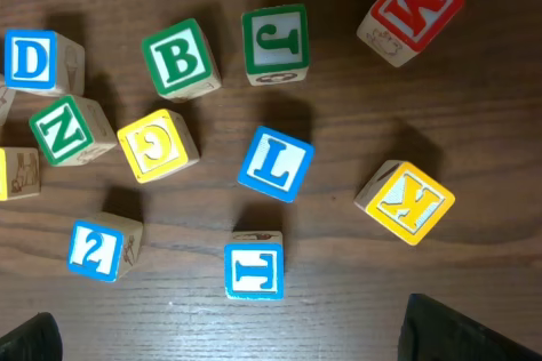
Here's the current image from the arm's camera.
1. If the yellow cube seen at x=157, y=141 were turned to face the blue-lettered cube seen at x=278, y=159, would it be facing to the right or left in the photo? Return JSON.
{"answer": "right"}
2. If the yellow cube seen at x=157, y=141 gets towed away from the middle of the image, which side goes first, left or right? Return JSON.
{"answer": "left"}
